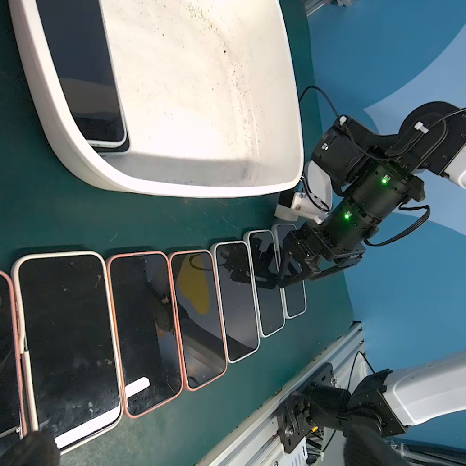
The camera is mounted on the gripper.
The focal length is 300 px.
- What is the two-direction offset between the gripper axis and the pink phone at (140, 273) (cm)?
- Shift 6.3 cm left and 6.7 cm down.
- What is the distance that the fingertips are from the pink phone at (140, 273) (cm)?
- I'd put it at 22.5 cm.
